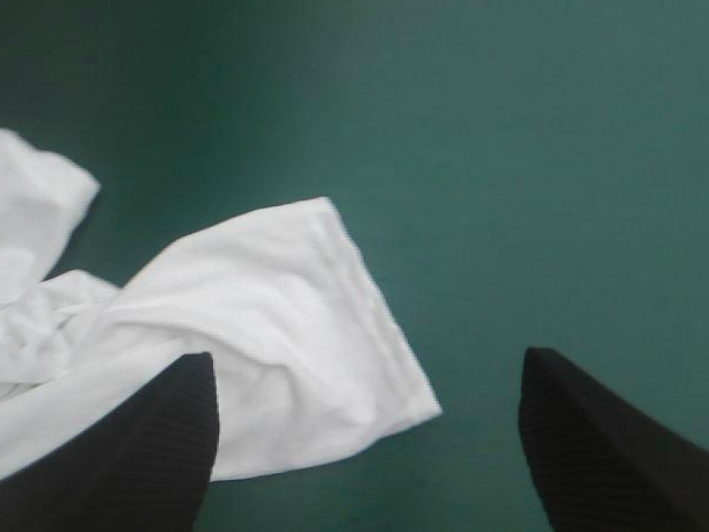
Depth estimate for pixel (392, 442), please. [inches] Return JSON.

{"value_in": 14.0}

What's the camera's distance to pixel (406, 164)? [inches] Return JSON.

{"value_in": 14.8}

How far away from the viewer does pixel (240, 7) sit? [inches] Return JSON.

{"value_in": 15.4}

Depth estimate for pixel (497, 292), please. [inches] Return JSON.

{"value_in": 14.4}

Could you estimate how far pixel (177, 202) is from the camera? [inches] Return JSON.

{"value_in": 14.8}

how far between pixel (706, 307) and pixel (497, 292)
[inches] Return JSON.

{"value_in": 5.0}

